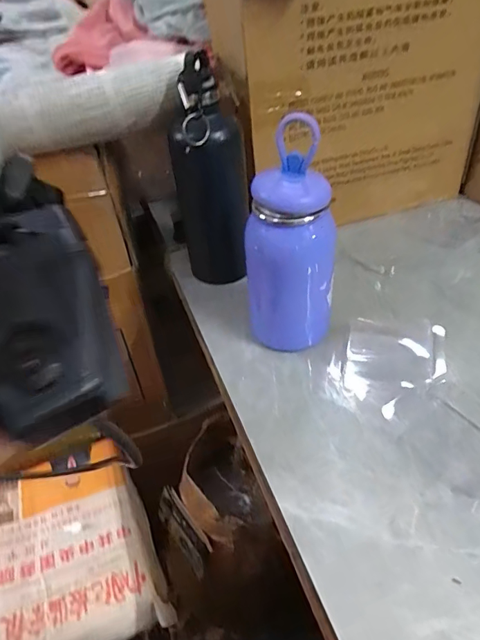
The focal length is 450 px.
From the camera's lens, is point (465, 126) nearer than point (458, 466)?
No

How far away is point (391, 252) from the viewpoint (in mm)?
523

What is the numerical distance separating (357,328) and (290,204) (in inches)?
5.97

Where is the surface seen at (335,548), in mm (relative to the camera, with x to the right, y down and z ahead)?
(61, 145, 288)

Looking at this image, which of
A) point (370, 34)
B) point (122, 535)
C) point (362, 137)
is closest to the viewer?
point (370, 34)

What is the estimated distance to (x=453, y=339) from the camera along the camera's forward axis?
407mm

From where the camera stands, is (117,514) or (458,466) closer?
(458,466)

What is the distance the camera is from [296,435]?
356 mm

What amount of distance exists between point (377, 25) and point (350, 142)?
0.365 feet

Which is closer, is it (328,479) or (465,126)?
(328,479)

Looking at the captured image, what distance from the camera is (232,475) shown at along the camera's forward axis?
0.688 m

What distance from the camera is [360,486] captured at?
0.317 m

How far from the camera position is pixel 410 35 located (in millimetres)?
457

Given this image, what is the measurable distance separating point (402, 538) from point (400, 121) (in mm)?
436

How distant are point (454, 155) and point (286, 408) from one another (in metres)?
0.397

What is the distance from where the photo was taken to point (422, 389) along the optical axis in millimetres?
371

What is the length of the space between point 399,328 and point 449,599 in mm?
227

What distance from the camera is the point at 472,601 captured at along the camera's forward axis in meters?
0.261

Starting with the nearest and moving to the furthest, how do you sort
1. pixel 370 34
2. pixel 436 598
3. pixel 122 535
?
pixel 436 598, pixel 370 34, pixel 122 535

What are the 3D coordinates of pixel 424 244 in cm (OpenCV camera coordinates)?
(21.4, -8.8, 52.8)

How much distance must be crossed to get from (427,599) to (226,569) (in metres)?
0.656

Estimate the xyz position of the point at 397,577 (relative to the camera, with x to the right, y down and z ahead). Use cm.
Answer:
(9.5, 15.5, 27.4)

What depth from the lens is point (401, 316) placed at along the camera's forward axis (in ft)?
1.442
